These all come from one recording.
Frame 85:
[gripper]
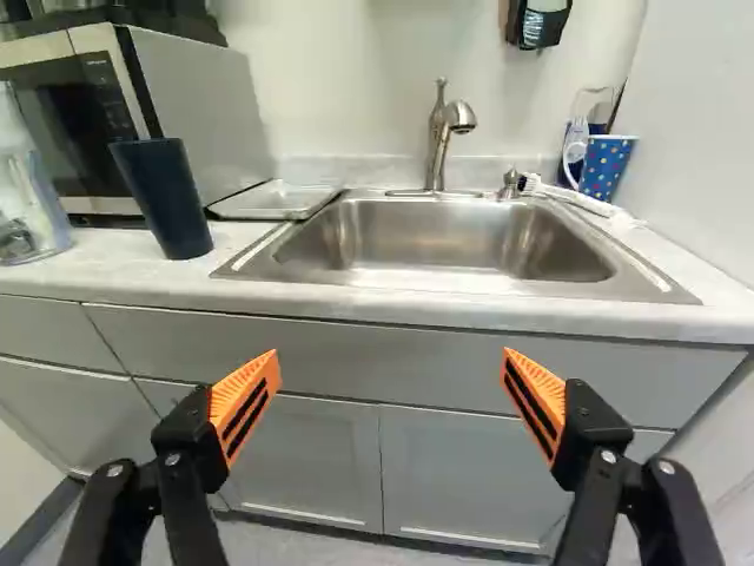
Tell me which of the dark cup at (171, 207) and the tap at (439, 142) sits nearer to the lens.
dark cup
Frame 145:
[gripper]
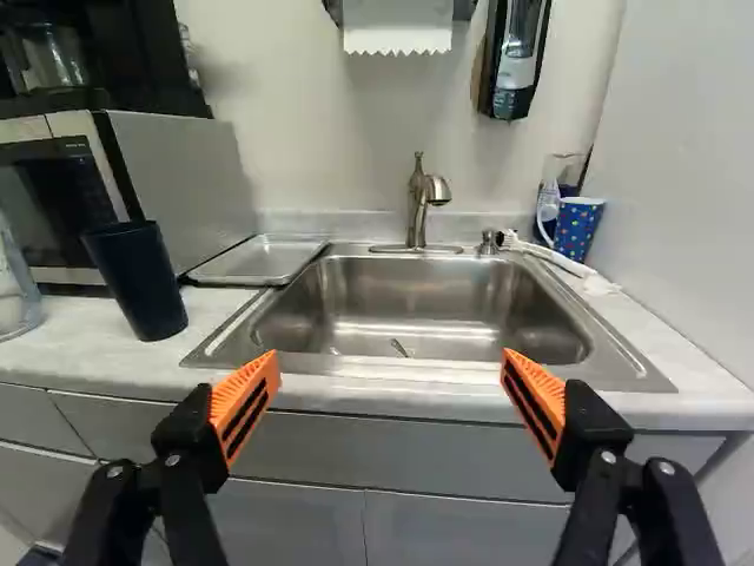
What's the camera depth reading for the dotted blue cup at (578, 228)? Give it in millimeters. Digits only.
636
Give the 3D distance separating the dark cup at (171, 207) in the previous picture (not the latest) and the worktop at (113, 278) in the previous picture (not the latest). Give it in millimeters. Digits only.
135
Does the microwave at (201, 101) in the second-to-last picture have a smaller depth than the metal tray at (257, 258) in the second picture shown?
yep
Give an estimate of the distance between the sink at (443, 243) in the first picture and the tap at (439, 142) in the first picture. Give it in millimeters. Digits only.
245
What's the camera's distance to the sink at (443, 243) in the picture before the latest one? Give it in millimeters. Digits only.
763
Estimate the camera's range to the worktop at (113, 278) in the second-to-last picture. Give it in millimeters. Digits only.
403
